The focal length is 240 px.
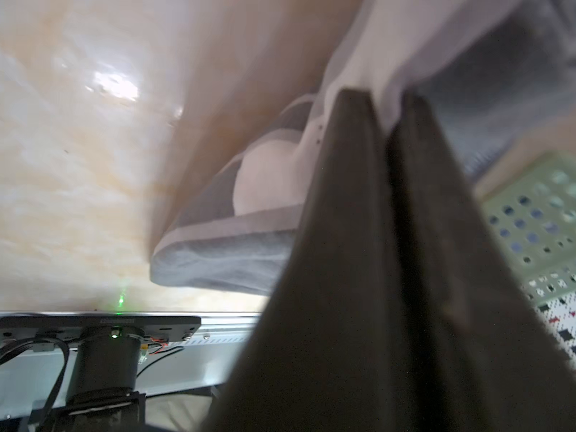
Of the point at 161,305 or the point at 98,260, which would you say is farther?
the point at 161,305

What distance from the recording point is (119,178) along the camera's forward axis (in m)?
0.16

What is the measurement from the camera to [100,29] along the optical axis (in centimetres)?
11.4

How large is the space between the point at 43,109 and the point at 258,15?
125 mm

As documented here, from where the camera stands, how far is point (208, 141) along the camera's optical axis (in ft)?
0.53

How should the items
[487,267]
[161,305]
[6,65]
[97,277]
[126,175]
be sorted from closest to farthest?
1. [487,267]
2. [6,65]
3. [126,175]
4. [97,277]
5. [161,305]

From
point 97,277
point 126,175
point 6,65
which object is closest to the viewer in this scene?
point 6,65

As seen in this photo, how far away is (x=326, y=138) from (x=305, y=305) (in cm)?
4.5

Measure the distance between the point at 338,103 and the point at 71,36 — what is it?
5.28 inches

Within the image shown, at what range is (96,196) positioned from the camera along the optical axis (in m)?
0.16

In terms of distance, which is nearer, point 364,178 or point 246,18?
point 364,178

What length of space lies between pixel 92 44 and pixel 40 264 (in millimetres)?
171

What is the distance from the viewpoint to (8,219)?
0.506 ft

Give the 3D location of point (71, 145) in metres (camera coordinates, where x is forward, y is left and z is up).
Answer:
(0.135, 0.126, 0.038)

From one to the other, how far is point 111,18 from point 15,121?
0.233 ft

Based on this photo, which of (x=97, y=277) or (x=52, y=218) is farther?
(x=97, y=277)

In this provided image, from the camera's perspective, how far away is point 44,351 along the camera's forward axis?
280 millimetres

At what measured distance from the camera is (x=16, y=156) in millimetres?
130

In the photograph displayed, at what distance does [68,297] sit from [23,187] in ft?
0.44

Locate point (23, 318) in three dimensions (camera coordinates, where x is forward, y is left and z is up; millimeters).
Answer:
(240, 271, -98)

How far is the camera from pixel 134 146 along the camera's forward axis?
149 mm

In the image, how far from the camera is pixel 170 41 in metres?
0.13

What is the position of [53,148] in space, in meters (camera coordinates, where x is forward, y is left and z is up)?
(0.134, 0.135, 0.036)
